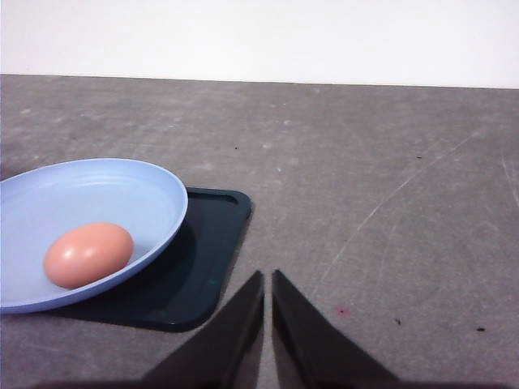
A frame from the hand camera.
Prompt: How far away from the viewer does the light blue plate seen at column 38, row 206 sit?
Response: 35.2 centimeters

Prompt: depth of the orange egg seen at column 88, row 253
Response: 25.0 centimeters

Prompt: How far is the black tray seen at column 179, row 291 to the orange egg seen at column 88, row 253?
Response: 6.8 centimeters

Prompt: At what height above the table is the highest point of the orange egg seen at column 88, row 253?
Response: 4.8 centimeters

